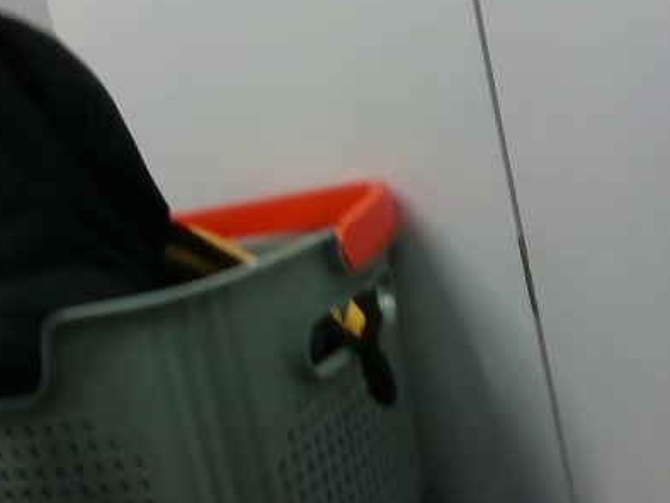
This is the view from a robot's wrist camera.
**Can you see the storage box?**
Yes

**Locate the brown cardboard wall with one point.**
Not visible

